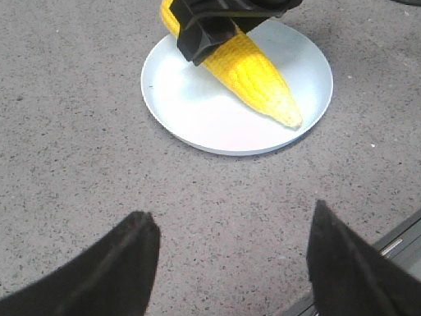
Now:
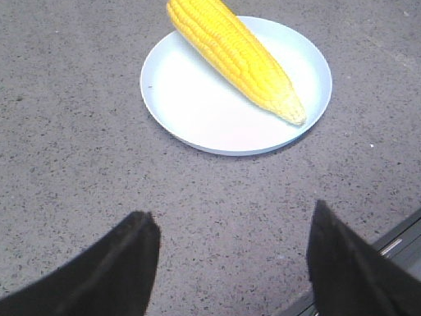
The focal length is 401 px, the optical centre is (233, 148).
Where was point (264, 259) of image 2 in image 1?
[265, 259]
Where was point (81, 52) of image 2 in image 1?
[82, 51]
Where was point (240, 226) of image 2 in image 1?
[241, 227]
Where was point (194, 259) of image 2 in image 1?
[194, 259]
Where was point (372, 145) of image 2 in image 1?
[373, 145]
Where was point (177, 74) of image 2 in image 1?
[178, 73]
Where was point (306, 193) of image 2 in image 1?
[307, 193]
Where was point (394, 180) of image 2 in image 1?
[395, 181]
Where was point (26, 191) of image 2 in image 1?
[27, 191]
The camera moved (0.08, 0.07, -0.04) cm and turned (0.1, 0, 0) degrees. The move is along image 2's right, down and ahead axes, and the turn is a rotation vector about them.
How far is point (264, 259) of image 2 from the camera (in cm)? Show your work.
In image 1: (265, 259)
Lens distortion: small
With the camera's turn undone = (265, 259) rotated by (-0.1, 0, 0) degrees = (265, 260)
Shift in x = 265 − 264 = 1 px, too small to triangulate
Depth ≈ 30.0 cm
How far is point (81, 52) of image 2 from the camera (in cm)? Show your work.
In image 1: (82, 51)
Lens distortion: small
With the camera's turn undone = (82, 51) rotated by (-0.1, 0, 0) degrees = (82, 52)
Shift in x = 82 − 81 = 1 px, too small to triangulate
Depth ≈ 43.7 cm
